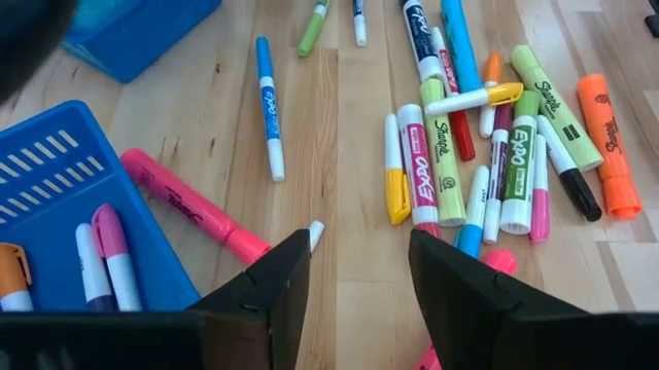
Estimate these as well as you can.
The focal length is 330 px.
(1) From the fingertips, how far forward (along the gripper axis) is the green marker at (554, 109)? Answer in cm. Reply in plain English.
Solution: The axial distance from the jaws to the green marker at (554, 109) is 16.3 cm.
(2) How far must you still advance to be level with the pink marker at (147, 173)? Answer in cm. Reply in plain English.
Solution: The forward distance from the fingertips along the gripper's axis to the pink marker at (147, 173) is 11.2 cm.
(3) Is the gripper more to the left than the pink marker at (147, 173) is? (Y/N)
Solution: N
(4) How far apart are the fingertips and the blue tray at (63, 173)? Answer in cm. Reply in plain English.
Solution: Measured from the fingertips, the blue tray at (63, 173) is 21.2 cm away.
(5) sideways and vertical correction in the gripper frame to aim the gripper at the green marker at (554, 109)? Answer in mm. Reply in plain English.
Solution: In the gripper frame, pointing the fingers straight at the green marker at (554, 109) calls for a shift of 160 mm right and 26 mm up.
